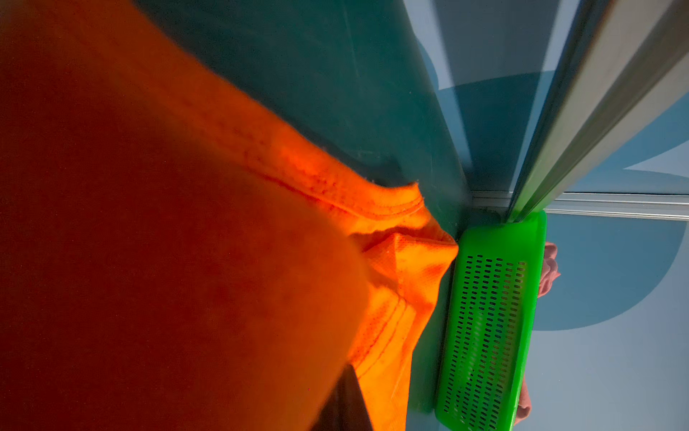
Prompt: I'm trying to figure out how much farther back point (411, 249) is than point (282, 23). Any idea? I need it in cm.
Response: 6.7

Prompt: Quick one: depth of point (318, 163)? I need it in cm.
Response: 7.1

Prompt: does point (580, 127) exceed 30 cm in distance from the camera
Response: No.

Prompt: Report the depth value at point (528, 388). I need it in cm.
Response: 52.6

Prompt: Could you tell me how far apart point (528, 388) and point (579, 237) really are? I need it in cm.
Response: 32.3

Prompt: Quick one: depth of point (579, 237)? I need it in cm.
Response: 48.1

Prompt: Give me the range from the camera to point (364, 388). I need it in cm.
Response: 11.5

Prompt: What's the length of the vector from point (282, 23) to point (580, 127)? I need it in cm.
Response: 15.6

